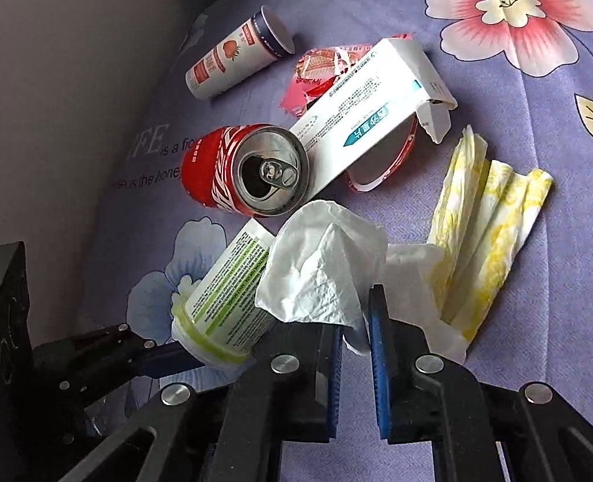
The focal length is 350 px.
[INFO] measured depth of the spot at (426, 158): 216 millimetres.
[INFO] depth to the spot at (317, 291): 112 millimetres.
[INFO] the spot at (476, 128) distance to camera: 203 millimetres.
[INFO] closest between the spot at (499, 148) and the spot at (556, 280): The spot at (556, 280).
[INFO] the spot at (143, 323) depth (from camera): 304 millimetres.
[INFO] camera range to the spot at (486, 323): 169 millimetres.
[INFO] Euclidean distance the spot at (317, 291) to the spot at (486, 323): 115 millimetres.
